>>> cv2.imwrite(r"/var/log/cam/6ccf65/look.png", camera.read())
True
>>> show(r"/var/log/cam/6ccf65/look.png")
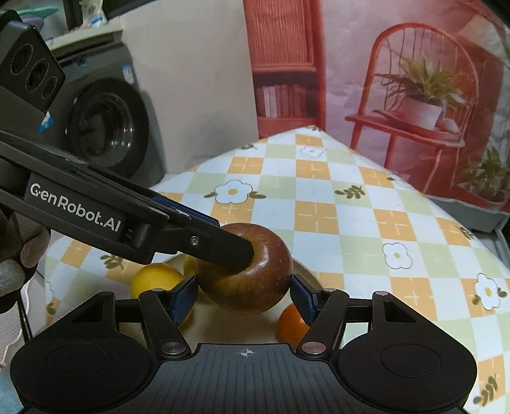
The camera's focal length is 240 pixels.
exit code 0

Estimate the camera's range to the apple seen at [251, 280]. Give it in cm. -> about 12.2 cm
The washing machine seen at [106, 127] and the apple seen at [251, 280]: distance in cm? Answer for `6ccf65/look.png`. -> about 116.0 cm
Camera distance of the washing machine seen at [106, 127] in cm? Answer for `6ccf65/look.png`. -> about 93.6 cm
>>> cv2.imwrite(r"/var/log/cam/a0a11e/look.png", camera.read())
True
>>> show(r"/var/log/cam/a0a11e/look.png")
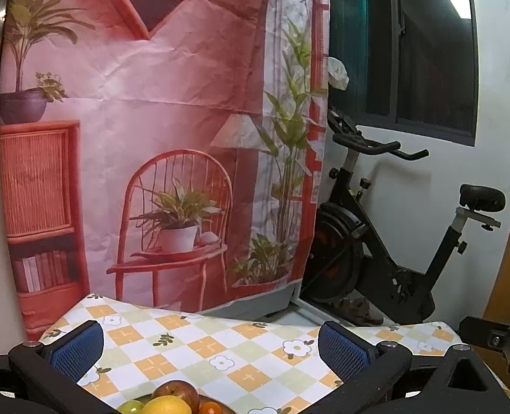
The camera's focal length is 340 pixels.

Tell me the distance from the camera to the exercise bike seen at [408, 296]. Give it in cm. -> about 130.5 cm
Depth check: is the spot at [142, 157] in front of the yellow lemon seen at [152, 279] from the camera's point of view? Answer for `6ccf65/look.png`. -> no
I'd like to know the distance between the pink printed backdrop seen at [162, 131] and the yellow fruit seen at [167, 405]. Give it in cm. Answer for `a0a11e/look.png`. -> about 78.7 cm
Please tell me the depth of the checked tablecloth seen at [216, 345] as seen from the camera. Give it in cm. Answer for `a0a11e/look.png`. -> about 57.9 cm
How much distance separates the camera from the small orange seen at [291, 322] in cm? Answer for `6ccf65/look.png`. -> about 17.1 cm
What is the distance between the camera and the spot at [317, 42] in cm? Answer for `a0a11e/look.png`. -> about 133.2 cm
